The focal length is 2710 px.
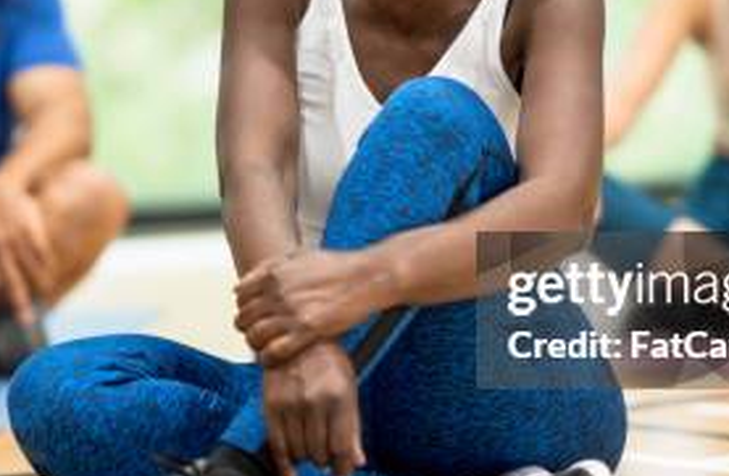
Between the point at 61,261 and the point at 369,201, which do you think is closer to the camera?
the point at 369,201

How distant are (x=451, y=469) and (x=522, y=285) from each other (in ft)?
0.66

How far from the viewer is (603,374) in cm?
244

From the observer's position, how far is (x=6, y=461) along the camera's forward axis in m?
3.16

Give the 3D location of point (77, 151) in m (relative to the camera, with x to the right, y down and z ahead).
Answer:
(-0.43, -0.13, 4.10)

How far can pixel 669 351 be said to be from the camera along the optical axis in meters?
3.76

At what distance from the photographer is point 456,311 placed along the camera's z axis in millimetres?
2322

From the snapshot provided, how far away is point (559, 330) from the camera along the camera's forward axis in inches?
93.3

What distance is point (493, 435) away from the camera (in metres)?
2.39

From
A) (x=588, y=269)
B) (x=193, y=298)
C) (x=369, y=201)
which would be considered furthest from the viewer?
(x=193, y=298)

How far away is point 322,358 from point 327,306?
42mm

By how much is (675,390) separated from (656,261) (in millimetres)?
391

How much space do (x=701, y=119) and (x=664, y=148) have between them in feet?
0.41

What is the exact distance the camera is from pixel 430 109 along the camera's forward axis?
2258 mm

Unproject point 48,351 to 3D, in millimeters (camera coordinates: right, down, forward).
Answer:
(-286, 102, 2458)

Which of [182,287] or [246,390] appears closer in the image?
[246,390]

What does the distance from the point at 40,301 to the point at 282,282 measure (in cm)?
190

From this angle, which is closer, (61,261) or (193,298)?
(61,261)

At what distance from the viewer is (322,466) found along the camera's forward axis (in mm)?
2200

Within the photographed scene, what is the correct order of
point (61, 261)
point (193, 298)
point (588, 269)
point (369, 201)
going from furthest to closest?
point (193, 298) → point (61, 261) → point (588, 269) → point (369, 201)

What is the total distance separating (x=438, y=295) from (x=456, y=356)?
120 mm

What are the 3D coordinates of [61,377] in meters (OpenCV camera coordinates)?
(-0.27, 0.12, 2.41)

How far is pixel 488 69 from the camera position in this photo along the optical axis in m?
2.52
